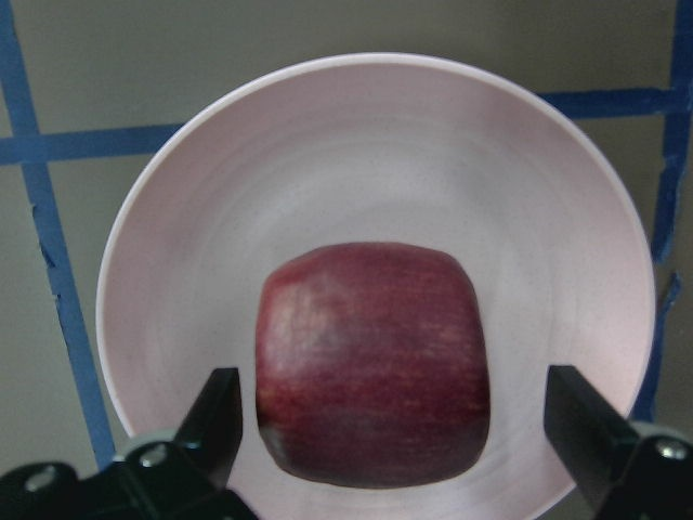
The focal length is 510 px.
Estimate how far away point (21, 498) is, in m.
0.087
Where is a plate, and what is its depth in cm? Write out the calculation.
Location: (422, 151)
Endpoints: (99, 286), (652, 286)
Size in pixels = 652 - 99 = 553 px
True size ~ 18.9 cm
Distance = focal length * true size / size in pixels = 510 * 18.9 / 553 = 17.4 cm
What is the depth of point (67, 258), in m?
0.197
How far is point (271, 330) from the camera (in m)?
0.138
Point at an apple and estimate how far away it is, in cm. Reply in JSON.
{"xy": [371, 371], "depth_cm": 12.7}
